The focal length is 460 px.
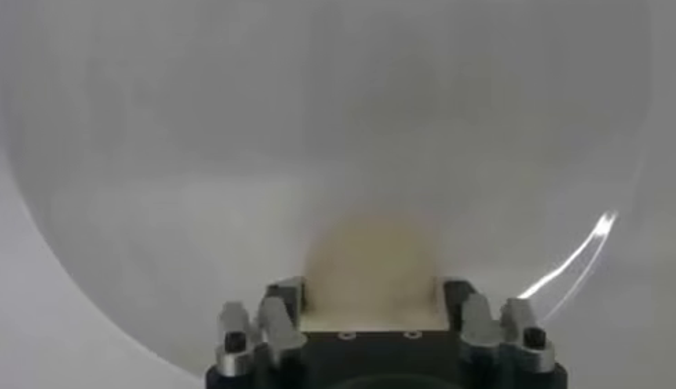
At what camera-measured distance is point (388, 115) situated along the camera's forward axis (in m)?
0.232

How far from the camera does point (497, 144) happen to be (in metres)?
0.239

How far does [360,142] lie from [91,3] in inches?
5.59

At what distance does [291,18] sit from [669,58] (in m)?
0.208

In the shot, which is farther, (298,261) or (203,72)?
(298,261)

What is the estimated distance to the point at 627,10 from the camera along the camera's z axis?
9.33 inches

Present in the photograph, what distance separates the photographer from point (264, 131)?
22.7 cm

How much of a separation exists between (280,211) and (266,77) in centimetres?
6.7

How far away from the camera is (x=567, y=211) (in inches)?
9.68

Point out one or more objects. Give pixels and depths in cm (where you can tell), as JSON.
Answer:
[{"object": "plate", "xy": [319, 102], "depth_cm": 22.8}, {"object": "baozi", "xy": [370, 257]}]

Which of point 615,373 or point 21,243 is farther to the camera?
point 615,373

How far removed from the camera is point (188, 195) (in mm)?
227

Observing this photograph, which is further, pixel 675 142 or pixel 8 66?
pixel 675 142

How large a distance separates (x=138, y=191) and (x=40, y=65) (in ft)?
0.239

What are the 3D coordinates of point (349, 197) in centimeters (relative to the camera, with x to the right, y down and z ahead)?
(0.6, 0.2, 23.7)

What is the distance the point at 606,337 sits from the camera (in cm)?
26.2

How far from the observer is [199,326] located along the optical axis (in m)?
0.234

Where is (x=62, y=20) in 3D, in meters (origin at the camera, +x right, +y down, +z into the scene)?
(-0.128, -0.081, 0.210)
